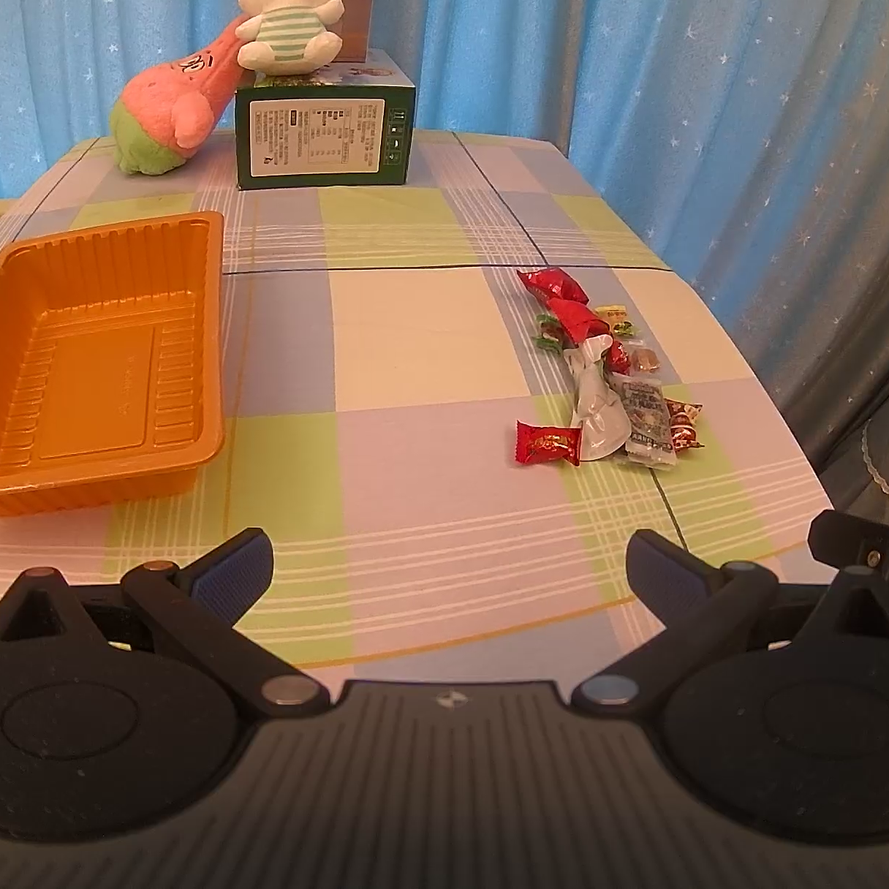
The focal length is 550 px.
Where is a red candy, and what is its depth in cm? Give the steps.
Pixel: (539, 444)
Edges: (516, 442), (580, 446)
Span in pixels = √((580 − 516)² + (446 − 442)²) = 64 px
True span ≈ 4.4 cm
Distance from the camera = focal length × true span / span in pixels = 550 × 4.4 / 64 = 37.8 cm
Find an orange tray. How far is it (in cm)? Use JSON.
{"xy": [81, 385], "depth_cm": 34.6}
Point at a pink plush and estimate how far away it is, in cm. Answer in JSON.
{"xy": [166, 111], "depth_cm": 52.1}
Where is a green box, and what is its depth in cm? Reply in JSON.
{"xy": [337, 125], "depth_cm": 54.9}
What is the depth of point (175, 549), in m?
0.282
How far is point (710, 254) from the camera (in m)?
1.053
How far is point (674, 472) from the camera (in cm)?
37.9
